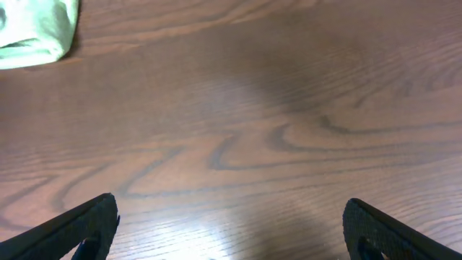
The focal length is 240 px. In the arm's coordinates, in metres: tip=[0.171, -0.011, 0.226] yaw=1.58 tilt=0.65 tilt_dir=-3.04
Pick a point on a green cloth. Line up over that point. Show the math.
Green cloth: at (37, 21)
Going straight down, the gripper lands at: (241, 191)
Offset right in the picture ≈ -0.298 m
Offset up in the picture ≈ 0.242 m
Picture right, in the arm's axes = (cos(yaw), sin(yaw)) = (cos(1.58), sin(1.58)) = (-0.009, 1.000)
Picture up, in the arm's axes = (-sin(yaw), cos(yaw)) = (-1.000, -0.009)
Move = offset right × picture right + offset up × picture up = -0.298 × (-0.009, 1.000) + 0.242 × (-1.000, -0.009) = (-0.239, -0.300) m
Target = tip + move = (0.171, -0.011) + (-0.239, -0.300) = (-0.068, -0.311) m
Length of the move = √((-0.239)² + (-0.300)²) = 0.384 m
Lined up before moving (within 0.02 m)? 0.384 ≥ 0.02, so no
